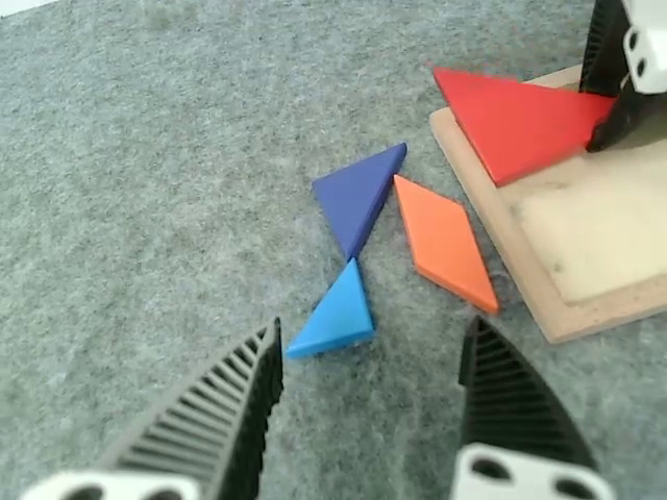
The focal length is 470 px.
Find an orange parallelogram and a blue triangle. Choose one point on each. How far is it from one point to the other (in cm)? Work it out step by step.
Orange parallelogram: at (447, 243), depth ≈ 19.3 cm
Blue triangle: at (336, 314), depth ≈ 18.1 cm
Offset in the image plane ≈ 5.3 cm
Depth offset = 19.3 - 18.1 = 1.2 cm
Straight-line distance = √(offset in the image plane² + depth offset²) = √(5.3² + 1.2²) = 5.4 cm
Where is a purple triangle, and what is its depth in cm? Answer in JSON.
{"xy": [360, 192], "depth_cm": 21.1}
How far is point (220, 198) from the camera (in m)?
0.23
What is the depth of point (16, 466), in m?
0.18
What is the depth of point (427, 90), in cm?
24.3
